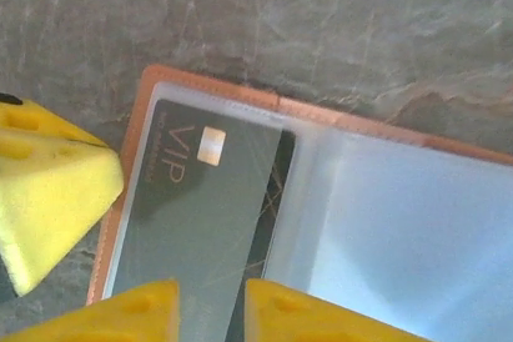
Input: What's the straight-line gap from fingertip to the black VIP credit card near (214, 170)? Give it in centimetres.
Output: 6.9 centimetres
